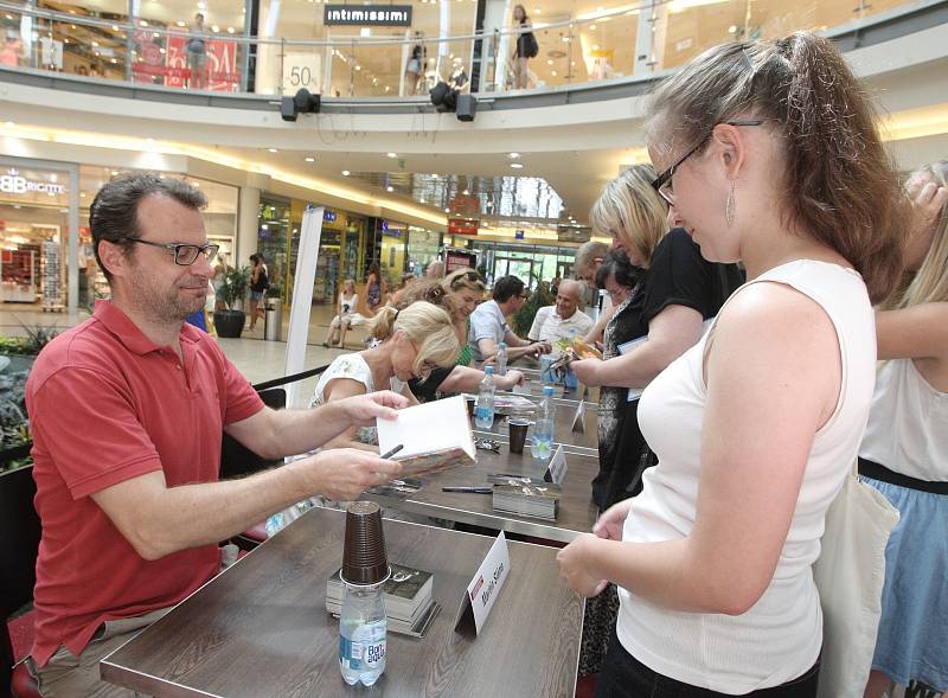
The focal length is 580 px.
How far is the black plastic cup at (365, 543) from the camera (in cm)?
101.1
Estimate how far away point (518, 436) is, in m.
2.494
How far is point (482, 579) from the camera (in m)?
1.215
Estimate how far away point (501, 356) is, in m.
4.145
